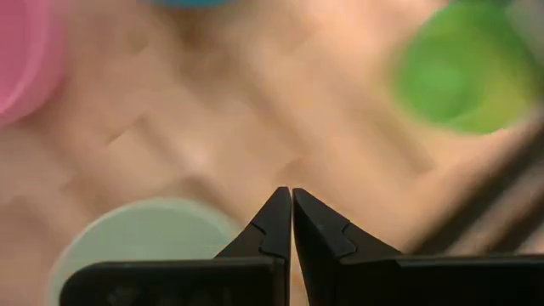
How far from the camera would you say point (461, 192) is, in cm? 27.7
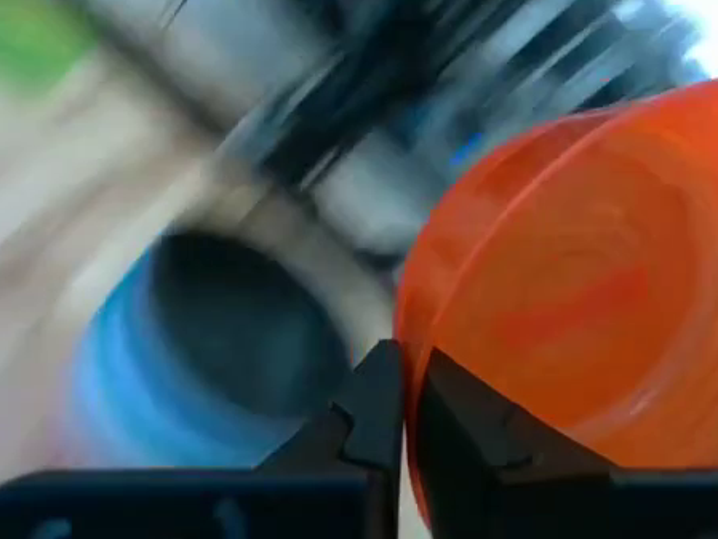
How far from the camera would you say point (16, 152) is, in cm? 42.6
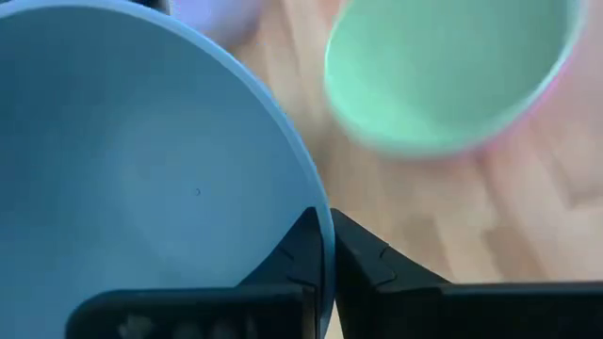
How far from the camera would you say point (154, 228) is, in cm? 13.3
